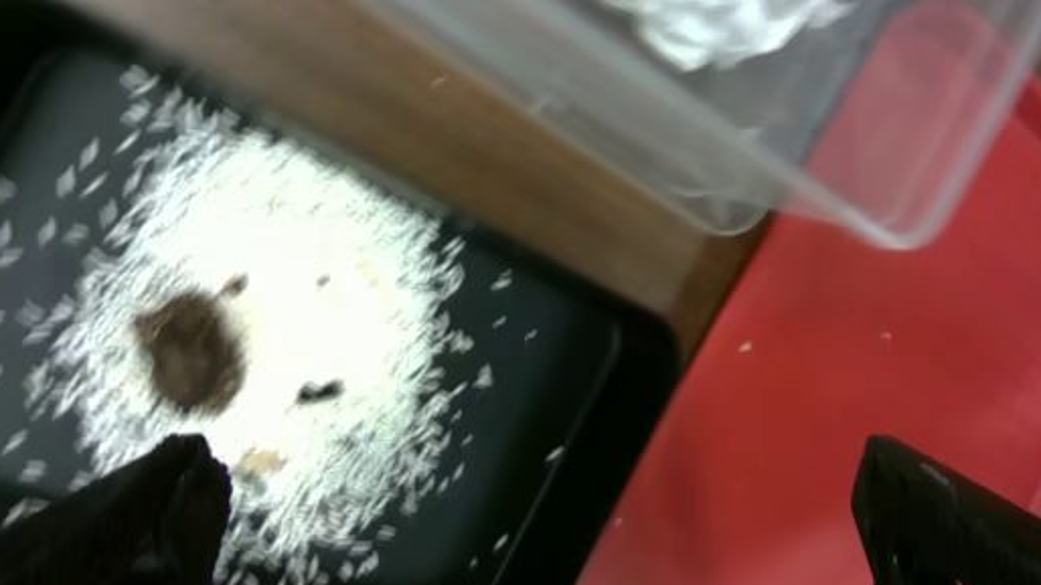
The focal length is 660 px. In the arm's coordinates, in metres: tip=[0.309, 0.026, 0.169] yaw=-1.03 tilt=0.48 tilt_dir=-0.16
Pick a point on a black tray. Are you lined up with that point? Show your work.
Black tray: pixel (11, 94)
Spot straight below the gripper: (400, 279)
Gap right in the picture ~ -0.126 m
Gap up in the picture ~ 0.068 m
Picture right, in the arm's axes = (cos(yaw), sin(yaw)) = (cos(-1.03), sin(-1.03)) = (0.515, -0.857)
Picture up, in the arm's axes = (-sin(yaw), cos(yaw)) = (0.857, 0.515)
Move = gap right * picture right + gap up * picture up = -0.126 * (0.515, -0.857) + 0.068 * (0.857, 0.515) = (-0.007, 0.143) m
New position = tip + move = (0.309, 0.026) + (-0.007, 0.143) = (0.302, 0.169) m
Length of the move = sqrt((-0.007)**2 + 0.143**2) = 0.143 m
Lined up (within 0.02 m)? 0.143 >= 0.02, so no
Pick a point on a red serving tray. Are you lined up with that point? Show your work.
Red serving tray: pixel (971, 345)
Spot straight below the gripper: (400, 279)
Gap right in the picture ~ 0.322 m
Gap up in the picture ~ -0.054 m
Picture right, in the arm's axes = (cos(yaw), sin(yaw)) = (cos(-1.03), sin(-1.03)) = (0.515, -0.857)
Picture up, in the arm's axes = (-sin(yaw), cos(yaw)) = (0.857, 0.515)
Move = gap right * picture right + gap up * picture up = 0.322 * (0.515, -0.857) + (-0.054) * (0.857, 0.515) = (0.120, -0.304) m
New position = tip + move = (0.309, 0.026) + (0.120, -0.304) = (0.429, -0.278) m
Length of the move = sqrt(0.120**2 + (-0.304)**2) = 0.327 m
Lined up (within 0.02 m)? 0.327 >= 0.02, so no
